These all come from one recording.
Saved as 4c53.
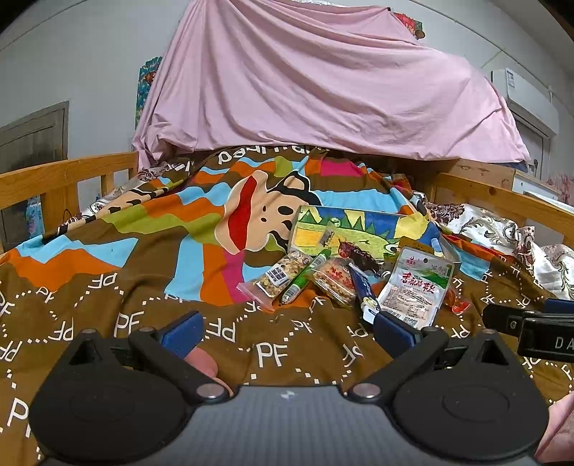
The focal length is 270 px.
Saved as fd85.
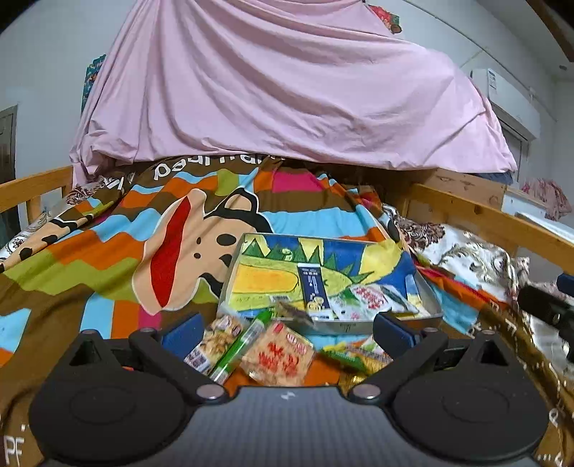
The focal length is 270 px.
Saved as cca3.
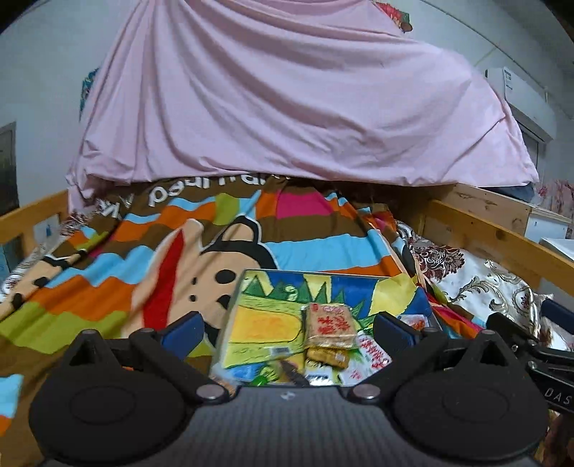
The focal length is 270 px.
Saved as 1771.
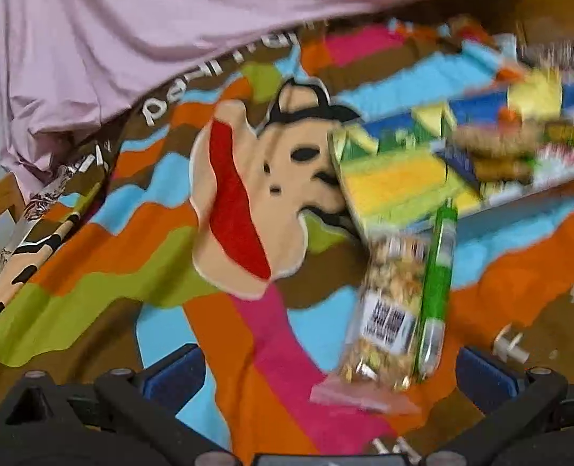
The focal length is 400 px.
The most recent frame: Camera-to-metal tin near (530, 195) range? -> 11.3 inches
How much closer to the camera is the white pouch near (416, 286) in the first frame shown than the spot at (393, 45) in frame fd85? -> 10.5 inches
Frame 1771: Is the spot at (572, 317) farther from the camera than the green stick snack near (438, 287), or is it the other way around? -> the green stick snack near (438, 287)
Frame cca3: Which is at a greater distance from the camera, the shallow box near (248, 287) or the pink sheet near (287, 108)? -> the pink sheet
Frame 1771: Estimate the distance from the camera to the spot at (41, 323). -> 10.9 inches
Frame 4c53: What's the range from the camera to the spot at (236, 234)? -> 21.6 inches
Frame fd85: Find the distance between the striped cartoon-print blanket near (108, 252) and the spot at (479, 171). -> 39.8 inches
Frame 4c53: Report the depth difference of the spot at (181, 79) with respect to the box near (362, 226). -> 7.0 inches
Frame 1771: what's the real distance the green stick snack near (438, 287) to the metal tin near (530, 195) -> 5.3 inches
